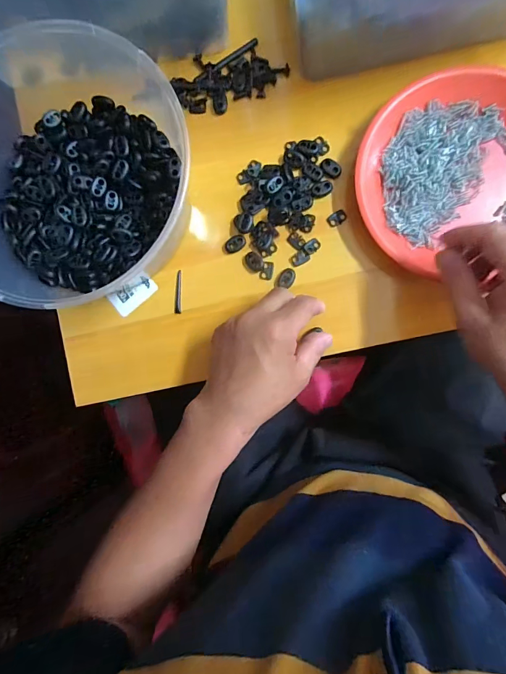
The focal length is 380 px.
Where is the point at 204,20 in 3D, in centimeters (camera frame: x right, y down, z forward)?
(-4.9, -31.6, 37.1)

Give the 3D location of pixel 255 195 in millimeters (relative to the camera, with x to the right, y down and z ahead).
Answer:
(2, -140, 370)

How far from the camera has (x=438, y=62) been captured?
15.72 inches

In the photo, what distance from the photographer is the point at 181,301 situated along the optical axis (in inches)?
15.26

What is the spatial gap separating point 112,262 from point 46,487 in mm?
376

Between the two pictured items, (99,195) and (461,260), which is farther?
(99,195)

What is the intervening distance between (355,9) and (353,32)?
20 mm

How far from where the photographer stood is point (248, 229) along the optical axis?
0.374 meters

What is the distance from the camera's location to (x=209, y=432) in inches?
11.77

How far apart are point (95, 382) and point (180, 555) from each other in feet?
0.618

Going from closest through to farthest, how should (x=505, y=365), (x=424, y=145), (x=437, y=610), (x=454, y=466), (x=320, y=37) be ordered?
1. (x=437, y=610)
2. (x=505, y=365)
3. (x=320, y=37)
4. (x=424, y=145)
5. (x=454, y=466)

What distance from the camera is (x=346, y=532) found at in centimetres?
30.4

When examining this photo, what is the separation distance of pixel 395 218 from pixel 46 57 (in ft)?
1.317

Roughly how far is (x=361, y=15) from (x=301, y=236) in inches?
7.07

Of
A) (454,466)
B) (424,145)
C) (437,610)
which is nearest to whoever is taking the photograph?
(437,610)

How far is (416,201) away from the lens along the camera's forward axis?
1.176ft

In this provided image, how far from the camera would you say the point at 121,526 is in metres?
0.324

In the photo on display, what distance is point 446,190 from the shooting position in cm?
35.8

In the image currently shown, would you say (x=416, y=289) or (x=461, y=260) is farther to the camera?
(x=416, y=289)

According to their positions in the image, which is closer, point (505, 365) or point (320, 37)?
point (505, 365)

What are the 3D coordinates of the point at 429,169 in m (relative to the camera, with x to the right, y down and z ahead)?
(0.166, -0.158, 0.356)

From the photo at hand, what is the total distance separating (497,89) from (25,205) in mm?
465

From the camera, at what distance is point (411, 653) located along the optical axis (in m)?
0.203
